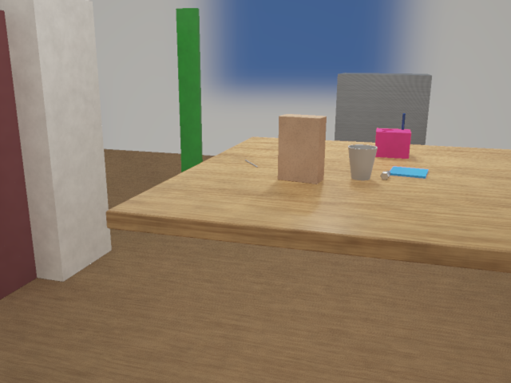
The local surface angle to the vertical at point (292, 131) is 0 degrees.
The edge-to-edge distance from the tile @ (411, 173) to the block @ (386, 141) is 125 mm.
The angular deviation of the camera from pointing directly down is 75 degrees.
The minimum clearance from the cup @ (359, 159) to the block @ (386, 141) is 217 mm.
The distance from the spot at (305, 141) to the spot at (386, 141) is 352 mm.
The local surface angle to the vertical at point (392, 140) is 0 degrees.
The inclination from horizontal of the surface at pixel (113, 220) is 90 degrees.
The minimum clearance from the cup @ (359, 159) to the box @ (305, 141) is 50 mm.
